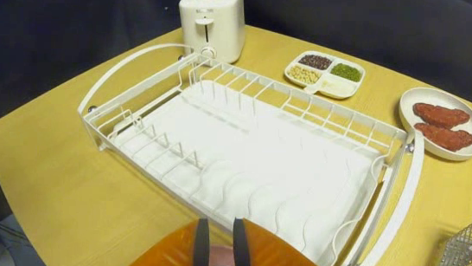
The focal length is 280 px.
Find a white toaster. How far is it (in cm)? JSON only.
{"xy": [211, 16], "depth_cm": 52.0}
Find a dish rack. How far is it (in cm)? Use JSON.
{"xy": [269, 156], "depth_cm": 38.9}
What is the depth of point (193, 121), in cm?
45.9
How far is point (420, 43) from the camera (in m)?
0.586
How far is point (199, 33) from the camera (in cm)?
54.9
